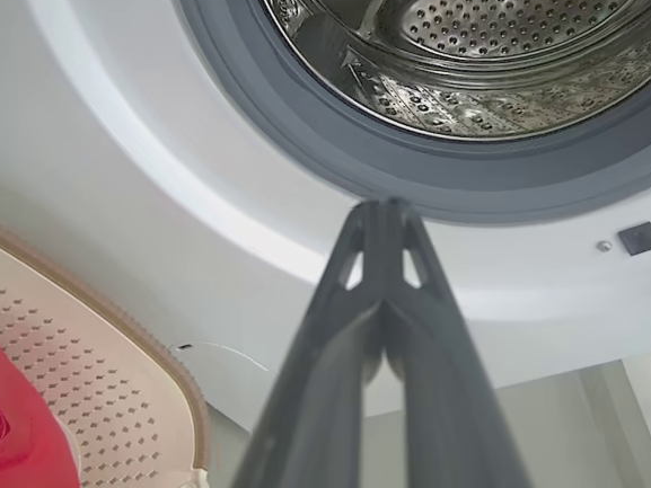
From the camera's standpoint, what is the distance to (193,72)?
354mm

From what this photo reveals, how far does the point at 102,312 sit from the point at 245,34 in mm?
230

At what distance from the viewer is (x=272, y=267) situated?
0.431 meters

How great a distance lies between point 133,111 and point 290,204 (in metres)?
0.123

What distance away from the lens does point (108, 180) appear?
410mm

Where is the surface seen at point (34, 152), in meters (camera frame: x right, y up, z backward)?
(-0.203, 0.065, -0.410)

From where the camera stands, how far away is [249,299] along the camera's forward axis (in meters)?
0.465

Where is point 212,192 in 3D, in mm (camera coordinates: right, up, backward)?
(-81, 38, -416)

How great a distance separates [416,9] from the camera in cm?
67.3

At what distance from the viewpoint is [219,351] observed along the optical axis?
53.2 cm

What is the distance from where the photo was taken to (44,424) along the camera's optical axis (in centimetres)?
44.4

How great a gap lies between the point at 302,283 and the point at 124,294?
0.558ft

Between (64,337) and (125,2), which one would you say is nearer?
(125,2)

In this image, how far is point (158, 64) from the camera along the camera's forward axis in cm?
35.6

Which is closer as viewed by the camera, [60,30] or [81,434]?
[60,30]

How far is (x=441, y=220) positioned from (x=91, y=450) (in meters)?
0.357

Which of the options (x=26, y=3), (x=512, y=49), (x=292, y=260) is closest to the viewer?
(x=26, y=3)

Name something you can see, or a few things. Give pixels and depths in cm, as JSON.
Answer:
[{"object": "perforated cream wall", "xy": [47, 302], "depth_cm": 42.9}]
